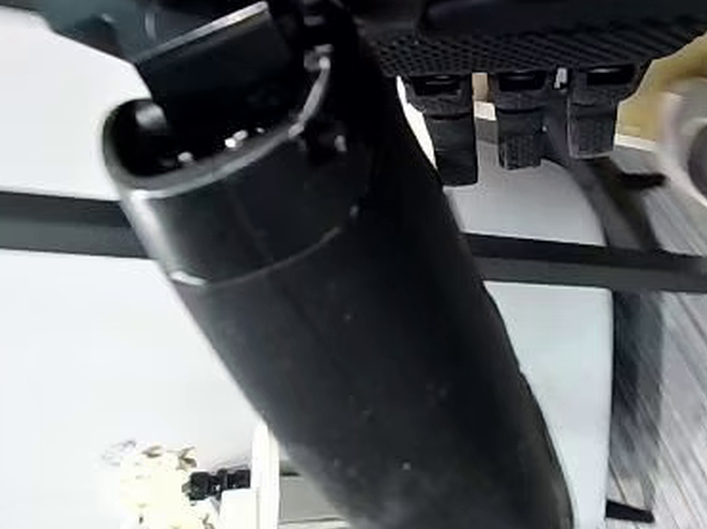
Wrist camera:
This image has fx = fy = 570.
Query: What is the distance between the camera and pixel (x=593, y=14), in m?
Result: 0.057 m.
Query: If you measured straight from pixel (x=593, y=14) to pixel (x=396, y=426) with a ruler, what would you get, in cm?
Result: 5.2 cm.
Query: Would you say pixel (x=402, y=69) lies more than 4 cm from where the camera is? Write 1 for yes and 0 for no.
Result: 1
